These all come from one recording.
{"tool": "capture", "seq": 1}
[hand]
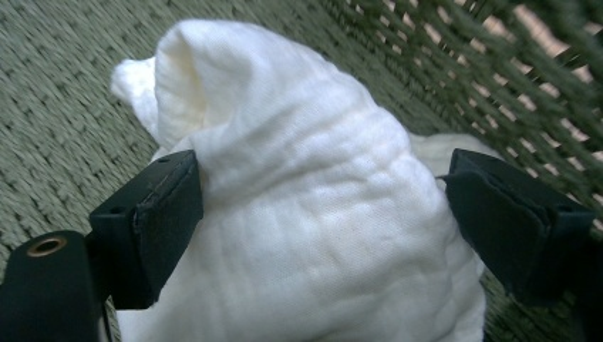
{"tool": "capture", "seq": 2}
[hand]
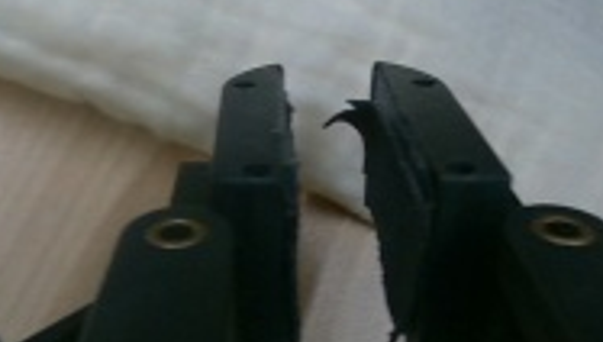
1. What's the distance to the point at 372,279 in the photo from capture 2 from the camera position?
approx. 12.9cm
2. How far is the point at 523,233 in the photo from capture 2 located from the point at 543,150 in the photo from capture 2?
approx. 5.6cm
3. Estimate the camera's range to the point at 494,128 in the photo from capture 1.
approx. 12.3cm
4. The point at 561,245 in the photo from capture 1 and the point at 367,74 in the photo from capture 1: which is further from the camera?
the point at 367,74 in the photo from capture 1
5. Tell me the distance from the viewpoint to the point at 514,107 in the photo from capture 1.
approx. 10.6cm
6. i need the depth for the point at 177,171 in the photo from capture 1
approx. 8.6cm
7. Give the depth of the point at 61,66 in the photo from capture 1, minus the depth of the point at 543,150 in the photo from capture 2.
3.4cm
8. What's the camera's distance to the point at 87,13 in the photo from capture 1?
approx. 16.4cm
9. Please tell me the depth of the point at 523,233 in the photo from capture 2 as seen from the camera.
approx. 7.4cm
